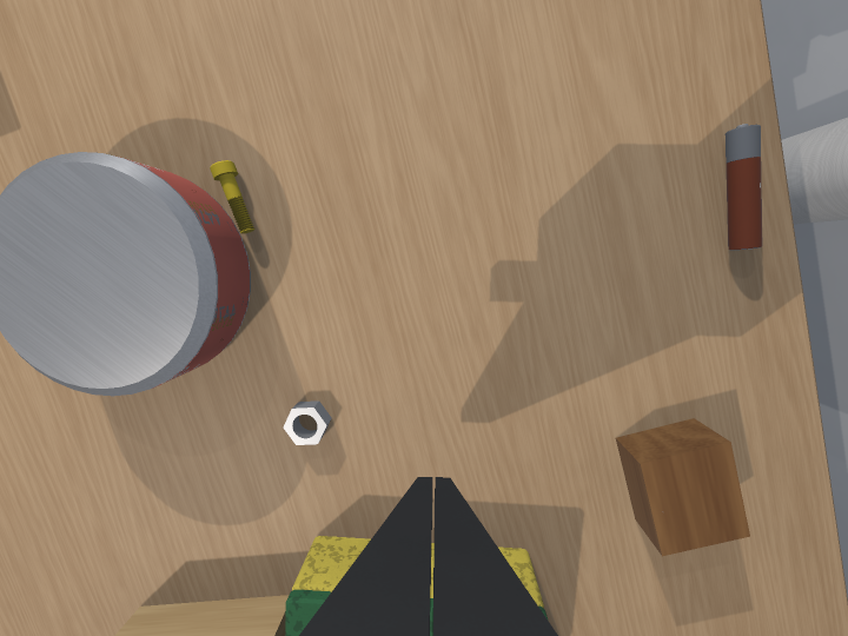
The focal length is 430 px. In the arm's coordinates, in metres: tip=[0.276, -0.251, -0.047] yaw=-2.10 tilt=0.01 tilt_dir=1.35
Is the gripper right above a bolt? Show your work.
Bolt: pixel (232, 193)
Spot straight below the gripper: (435, 449)
Error right in the image ≈ -0.080 m
Error up in the image ≈ 0.106 m
Image right, in the arm's axes = (cos(yaw), sin(yaw)) = (cos(-2.10), sin(-2.10)) = (-0.505, -0.863)
Image up, in the arm's axes = (-sin(yaw), cos(yaw)) = (0.863, -0.505)
Move = error right × image right + error up × image up = -0.080 × (-0.505, -0.863) + 0.106 × (0.863, -0.505) = (0.132, 0.016) m
New position = tip + move = (0.276, -0.251) + (0.132, 0.016) = (0.408, -0.235) m
Distance to move = √(0.132² + 0.016²) = 0.133 m
Lined up (within 0.02 m)? 0.133 ≥ 0.02, so no
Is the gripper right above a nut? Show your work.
Nut: pixel (305, 434)
Spot straight below the gripper: (435, 449)
Error right in the image ≈ -0.055 m
Error up in the image ≈ 0.007 m
Image right, in the arm's axes = (cos(yaw), sin(yaw)) = (cos(-2.10), sin(-2.10)) = (-0.505, -0.863)
Image up, in the arm's axes = (-sin(yaw), cos(yaw)) = (0.863, -0.505)
Move = error right × image right + error up × image up = -0.055 × (-0.505, -0.863) + 0.007 × (0.863, -0.505) = (0.034, 0.044) m
New position = tip + move = (0.276, -0.251) + (0.034, 0.044) = (0.310, -0.207) m
Distance to move = √(0.034² + 0.044²) = 0.056 m
Lined up (within 0.02 m)? 0.056 ≥ 0.02, so no
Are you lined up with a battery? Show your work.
Battery: pixel (743, 187)
Spot straight below the gripper: (435, 449)
Error right in the image ≈ 0.112 m
Error up in the image ≈ 0.108 m
Image right, in the arm's axes = (cos(yaw), sin(yaw)) = (cos(-2.10), sin(-2.10)) = (-0.505, -0.863)
Image up, in the arm's axes = (-sin(yaw), cos(yaw)) = (0.863, -0.505)
Move = error right × image right + error up × image up = 0.112 × (-0.505, -0.863) + 0.108 × (0.863, -0.505) = (0.037, -0.151) m
New position = tip + move = (0.276, -0.251) + (0.037, -0.151) = (0.313, -0.402) m
Distance to move = √(0.037² + (-0.151)²) = 0.155 m
Lined up (within 0.02 m)? 0.155 ≥ 0.02, so no
